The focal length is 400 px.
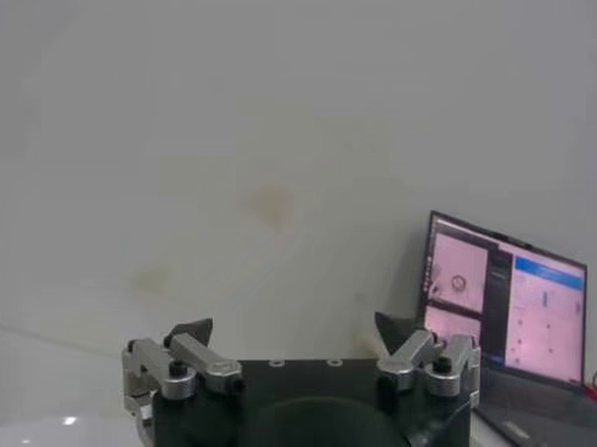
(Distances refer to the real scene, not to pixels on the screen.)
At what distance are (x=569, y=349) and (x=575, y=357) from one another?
19 millimetres

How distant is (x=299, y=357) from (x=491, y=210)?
0.460 meters

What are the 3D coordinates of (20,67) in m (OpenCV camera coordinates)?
(-0.429, -0.241, 0.593)

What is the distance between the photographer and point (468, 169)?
765 mm

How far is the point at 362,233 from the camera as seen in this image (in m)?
0.730

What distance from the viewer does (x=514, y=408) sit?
524 mm

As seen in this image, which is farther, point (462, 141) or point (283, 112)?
point (462, 141)

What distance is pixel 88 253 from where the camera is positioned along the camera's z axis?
2.048 feet

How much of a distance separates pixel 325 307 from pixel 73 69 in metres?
0.571

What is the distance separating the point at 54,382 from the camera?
1.697 ft

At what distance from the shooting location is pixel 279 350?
0.715 metres

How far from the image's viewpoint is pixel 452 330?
67.4cm

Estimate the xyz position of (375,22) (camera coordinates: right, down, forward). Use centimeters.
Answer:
(13.0, -34.4, 69.6)

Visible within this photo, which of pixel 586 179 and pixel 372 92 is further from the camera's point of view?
pixel 586 179

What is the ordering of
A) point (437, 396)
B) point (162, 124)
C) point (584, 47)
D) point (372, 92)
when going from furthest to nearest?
point (584, 47) > point (372, 92) > point (162, 124) > point (437, 396)

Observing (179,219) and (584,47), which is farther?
(584,47)

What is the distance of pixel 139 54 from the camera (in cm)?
61.8

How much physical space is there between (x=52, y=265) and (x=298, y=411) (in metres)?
0.620

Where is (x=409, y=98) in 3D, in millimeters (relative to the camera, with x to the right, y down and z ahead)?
(195, -221, 724)

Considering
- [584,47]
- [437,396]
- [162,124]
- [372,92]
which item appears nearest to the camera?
[437,396]

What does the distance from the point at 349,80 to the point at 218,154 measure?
0.259 meters

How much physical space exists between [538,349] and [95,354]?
756 millimetres

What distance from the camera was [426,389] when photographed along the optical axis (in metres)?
0.154
